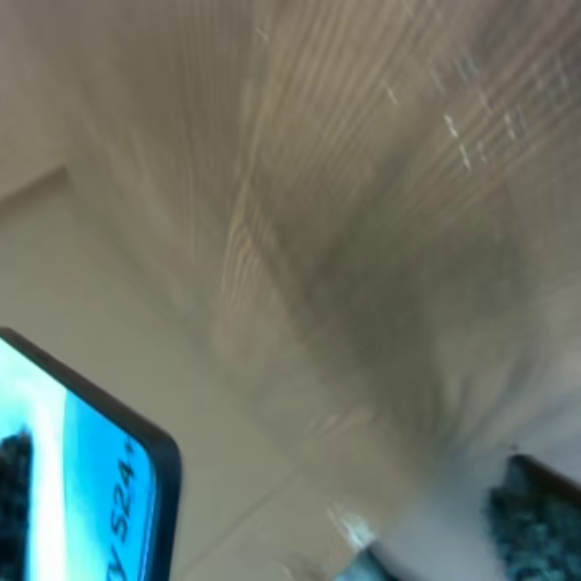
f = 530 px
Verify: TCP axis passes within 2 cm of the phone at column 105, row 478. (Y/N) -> N
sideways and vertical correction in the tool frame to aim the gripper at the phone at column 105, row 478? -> 0.040 m left and 0.025 m down.
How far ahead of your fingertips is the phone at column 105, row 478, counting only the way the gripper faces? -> 0.026 m forward.
